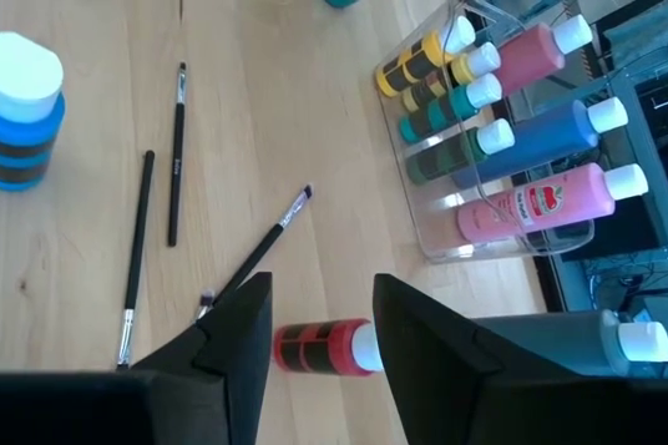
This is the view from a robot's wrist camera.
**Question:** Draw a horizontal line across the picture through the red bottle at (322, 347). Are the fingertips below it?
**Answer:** no

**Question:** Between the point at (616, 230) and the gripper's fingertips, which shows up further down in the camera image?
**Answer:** the gripper's fingertips

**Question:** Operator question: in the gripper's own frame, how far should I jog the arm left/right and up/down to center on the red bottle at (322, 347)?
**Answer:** right by 0.9 cm / down by 10.2 cm

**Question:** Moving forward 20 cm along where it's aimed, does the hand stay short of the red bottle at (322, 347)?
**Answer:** no

